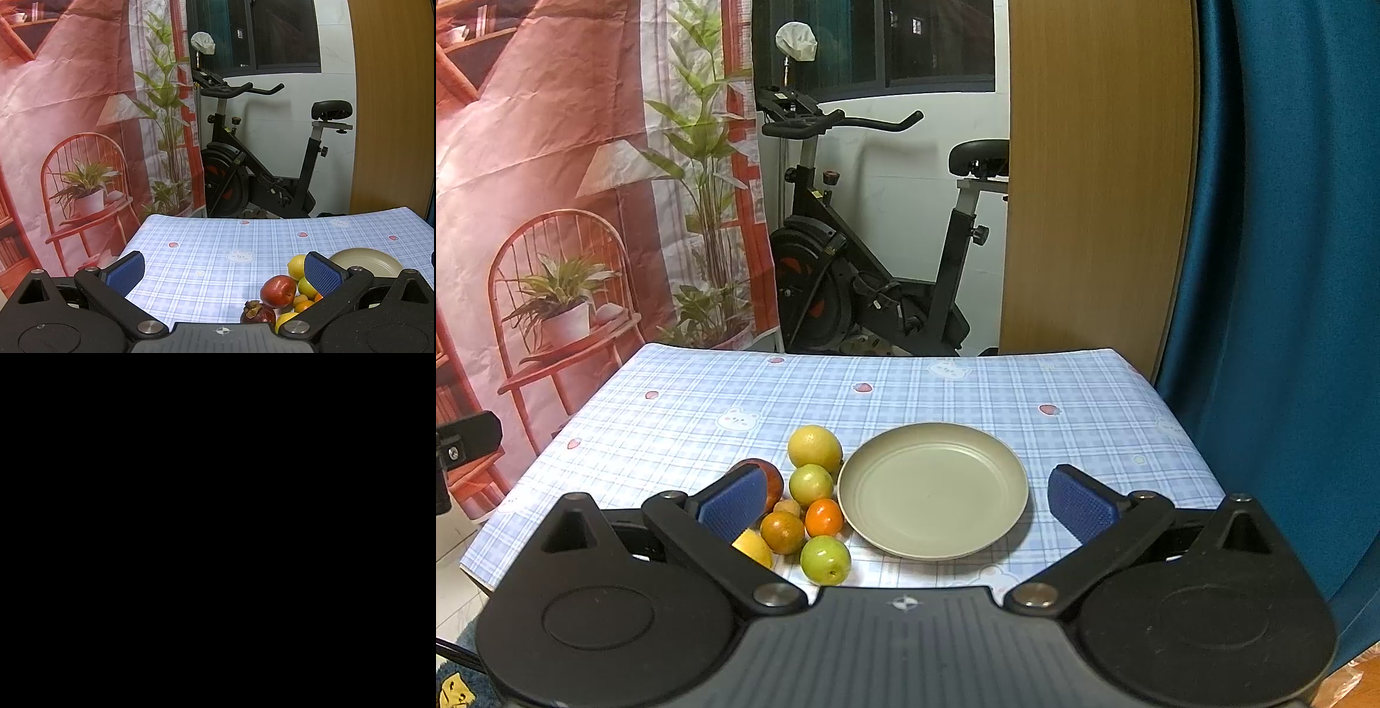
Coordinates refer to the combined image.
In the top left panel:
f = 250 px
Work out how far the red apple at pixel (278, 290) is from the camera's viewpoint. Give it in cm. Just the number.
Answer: 39.2
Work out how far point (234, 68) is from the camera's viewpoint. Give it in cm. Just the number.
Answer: 173.3
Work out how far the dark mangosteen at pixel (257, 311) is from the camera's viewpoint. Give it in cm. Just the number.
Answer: 34.3
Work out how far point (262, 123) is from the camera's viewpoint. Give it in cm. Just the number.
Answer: 160.8
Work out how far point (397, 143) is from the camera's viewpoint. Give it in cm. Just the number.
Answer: 65.8
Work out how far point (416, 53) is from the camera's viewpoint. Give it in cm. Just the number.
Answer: 52.1
